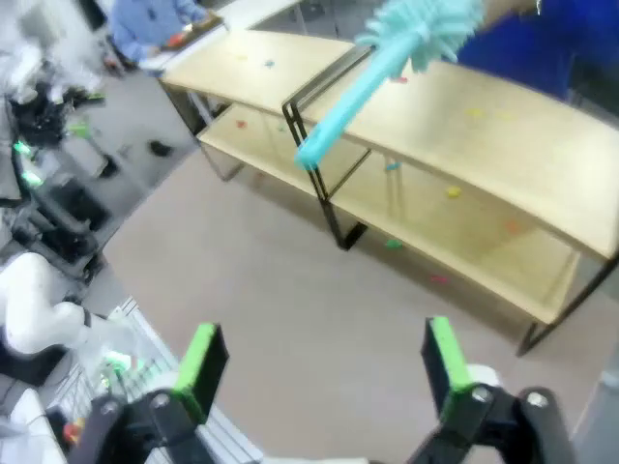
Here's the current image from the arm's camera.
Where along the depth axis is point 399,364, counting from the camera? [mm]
Roughly 550 millimetres

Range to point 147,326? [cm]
Roughly 91.8 centimetres

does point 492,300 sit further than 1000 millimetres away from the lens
No

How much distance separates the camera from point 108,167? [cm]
Roughly 266.8 centimetres

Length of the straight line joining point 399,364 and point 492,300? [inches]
Roughly 7.9 inches

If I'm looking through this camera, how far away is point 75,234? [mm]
Roughly 1920 millimetres

